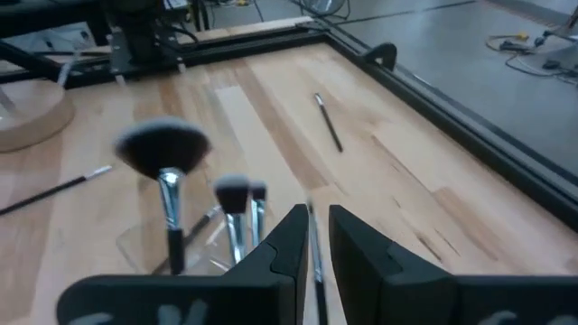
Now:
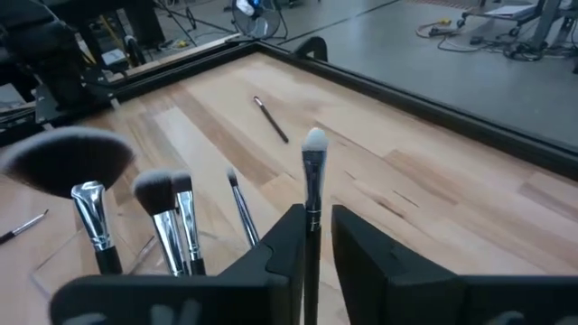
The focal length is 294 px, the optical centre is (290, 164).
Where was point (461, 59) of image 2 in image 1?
[528, 82]
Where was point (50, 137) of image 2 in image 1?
[150, 124]
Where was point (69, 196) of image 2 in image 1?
[154, 176]
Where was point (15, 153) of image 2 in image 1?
[122, 135]
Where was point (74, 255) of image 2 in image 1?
[134, 213]
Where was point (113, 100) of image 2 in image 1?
[180, 65]
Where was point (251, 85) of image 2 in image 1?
[313, 79]
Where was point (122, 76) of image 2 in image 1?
[192, 40]
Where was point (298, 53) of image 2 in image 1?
[367, 57]
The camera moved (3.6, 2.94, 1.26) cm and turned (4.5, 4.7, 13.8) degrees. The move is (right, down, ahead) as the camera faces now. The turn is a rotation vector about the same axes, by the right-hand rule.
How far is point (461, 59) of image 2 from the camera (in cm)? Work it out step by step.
Same point in image 1: (528, 82)
Lens distortion: small
With the camera's turn undone = (528, 82) rotated by (-4.5, -4.7, -13.8) degrees = (465, 63)
Shift in x = 465 - 461 = 4 px, too small to triangulate
Estimated depth ≈ 238.2 cm
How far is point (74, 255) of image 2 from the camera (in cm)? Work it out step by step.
Same point in image 1: (134, 213)
Lens distortion: small
With the camera's turn undone = (134, 213) rotated by (-4.5, -4.7, -13.8) degrees = (119, 281)
Shift in x = 119 - 74 = 45 px
Pixels from centre = 119 - 290 = -171 px
Depth = (focal length × move right - pixels from centre × move ahead) / shift = (294 × 3.6 - (-171) × 1.26) / 45 = (1058.4 - (-215.46)) / 45 = 1273.86 / 45 = 28.3 cm
